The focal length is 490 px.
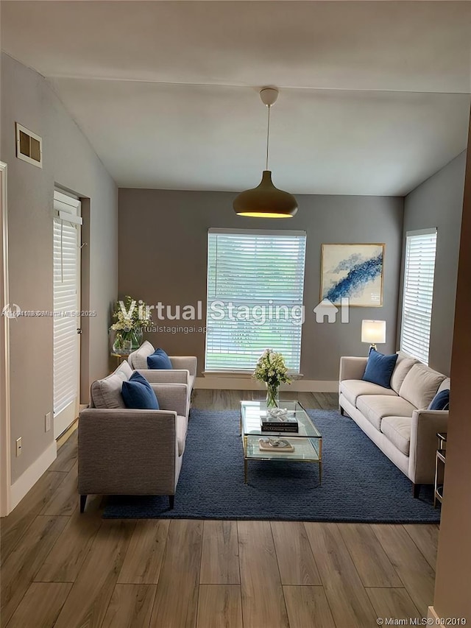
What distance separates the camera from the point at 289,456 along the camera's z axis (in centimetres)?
393

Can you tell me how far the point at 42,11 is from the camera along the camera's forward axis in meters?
2.68

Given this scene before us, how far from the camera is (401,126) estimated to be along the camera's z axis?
4.48 m

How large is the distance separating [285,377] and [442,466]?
4.99ft

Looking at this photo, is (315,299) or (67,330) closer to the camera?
(67,330)

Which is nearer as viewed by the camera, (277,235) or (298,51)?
(298,51)

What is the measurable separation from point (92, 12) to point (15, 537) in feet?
10.2

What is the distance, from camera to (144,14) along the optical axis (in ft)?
8.76

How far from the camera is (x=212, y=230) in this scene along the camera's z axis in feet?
21.3

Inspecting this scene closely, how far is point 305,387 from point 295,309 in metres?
1.09

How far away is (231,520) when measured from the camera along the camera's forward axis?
130 inches

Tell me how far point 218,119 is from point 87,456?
311 centimetres

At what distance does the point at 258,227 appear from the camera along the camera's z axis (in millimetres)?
6523

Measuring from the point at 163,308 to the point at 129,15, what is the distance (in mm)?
4223

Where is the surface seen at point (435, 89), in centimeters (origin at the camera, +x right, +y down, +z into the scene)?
(148, -166, 360)

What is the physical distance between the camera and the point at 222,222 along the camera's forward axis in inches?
256

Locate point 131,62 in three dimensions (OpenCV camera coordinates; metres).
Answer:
(-0.70, -1.70, 3.28)

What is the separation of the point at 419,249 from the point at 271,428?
325 cm

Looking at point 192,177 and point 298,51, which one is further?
point 192,177

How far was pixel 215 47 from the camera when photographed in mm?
3043

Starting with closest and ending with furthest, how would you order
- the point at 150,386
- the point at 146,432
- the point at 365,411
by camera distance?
the point at 146,432
the point at 150,386
the point at 365,411

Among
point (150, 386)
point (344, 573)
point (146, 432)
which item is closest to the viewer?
point (344, 573)

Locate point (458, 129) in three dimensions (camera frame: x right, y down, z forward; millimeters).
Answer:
(2054, -1704, 4480)
